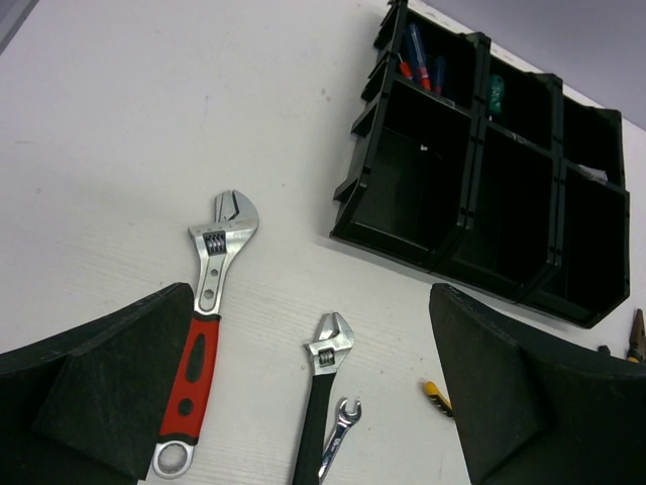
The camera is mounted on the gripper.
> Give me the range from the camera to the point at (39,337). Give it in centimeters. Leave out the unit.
31.1
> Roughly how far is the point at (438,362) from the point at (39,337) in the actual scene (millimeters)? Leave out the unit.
378
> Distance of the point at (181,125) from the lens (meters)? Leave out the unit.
0.398
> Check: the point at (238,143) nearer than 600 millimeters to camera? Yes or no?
yes
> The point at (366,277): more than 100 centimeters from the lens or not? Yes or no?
no
